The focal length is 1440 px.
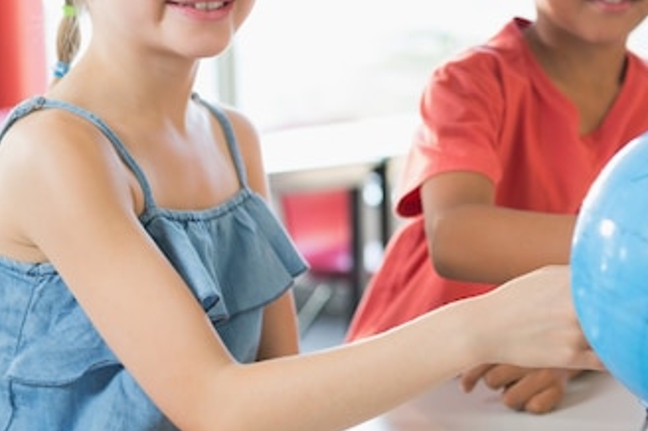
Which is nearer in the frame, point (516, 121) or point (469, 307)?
point (469, 307)

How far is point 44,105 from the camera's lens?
60.2 inches

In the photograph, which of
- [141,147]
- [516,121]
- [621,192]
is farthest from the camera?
[516,121]

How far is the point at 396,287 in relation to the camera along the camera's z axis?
2164 mm

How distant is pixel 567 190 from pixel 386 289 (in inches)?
12.4

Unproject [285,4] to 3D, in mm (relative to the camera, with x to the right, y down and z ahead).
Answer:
(-165, -900, 6152)

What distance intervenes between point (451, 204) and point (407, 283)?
24cm

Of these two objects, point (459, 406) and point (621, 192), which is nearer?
point (621, 192)

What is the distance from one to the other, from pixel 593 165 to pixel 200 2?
2.63ft

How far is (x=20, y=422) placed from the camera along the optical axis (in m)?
1.54

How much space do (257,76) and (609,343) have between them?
209 inches

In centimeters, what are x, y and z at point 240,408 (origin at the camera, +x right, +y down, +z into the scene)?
(-8, 18, 134)

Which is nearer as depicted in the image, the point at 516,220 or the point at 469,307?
the point at 469,307

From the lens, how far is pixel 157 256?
140 cm

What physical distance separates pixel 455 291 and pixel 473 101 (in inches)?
10.9

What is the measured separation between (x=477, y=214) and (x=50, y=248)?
25.1 inches

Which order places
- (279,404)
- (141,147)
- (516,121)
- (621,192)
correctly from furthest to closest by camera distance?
(516,121) > (141,147) > (279,404) > (621,192)

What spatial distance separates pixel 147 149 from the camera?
1.59 meters

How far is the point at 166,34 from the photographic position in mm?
1542

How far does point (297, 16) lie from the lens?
20.1ft

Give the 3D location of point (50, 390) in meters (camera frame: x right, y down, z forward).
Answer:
(-0.28, 0.18, 1.53)

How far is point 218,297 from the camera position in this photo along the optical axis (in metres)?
1.50

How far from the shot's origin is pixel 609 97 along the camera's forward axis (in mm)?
2174
